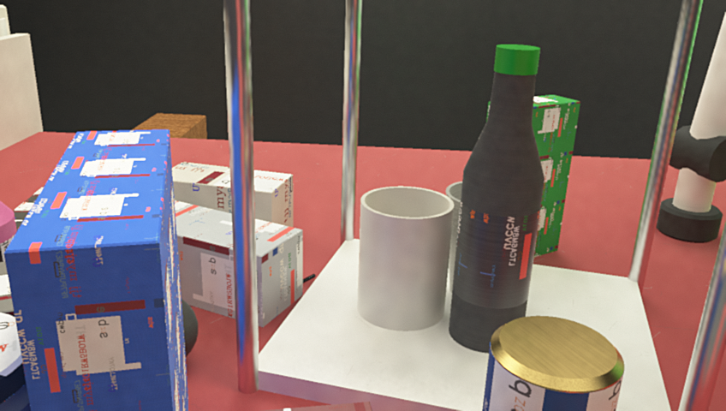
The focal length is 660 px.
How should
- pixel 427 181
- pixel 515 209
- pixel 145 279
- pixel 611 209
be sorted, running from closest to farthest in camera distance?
pixel 145 279, pixel 515 209, pixel 611 209, pixel 427 181

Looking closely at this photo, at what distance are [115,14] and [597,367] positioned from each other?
10.484 feet

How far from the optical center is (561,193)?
714 mm

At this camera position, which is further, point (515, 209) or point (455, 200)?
point (455, 200)

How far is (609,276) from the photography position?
64.7 cm

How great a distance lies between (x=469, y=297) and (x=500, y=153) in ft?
0.378

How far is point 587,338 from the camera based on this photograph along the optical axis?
0.340 metres

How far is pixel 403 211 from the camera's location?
580 millimetres

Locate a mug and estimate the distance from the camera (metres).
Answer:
(403, 257), 0.516 metres

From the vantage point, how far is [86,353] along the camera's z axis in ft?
0.844

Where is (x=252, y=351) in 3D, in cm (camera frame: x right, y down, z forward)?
(-7.9, 10.5, 47.1)

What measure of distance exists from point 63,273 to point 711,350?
1.131 feet

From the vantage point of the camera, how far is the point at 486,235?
18.91 inches

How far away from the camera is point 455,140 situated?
3.240 metres

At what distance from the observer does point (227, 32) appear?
0.393 metres

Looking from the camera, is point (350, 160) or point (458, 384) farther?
point (350, 160)

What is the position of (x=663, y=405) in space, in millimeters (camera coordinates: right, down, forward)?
(211, 140, 459)

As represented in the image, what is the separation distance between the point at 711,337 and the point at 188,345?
353 millimetres
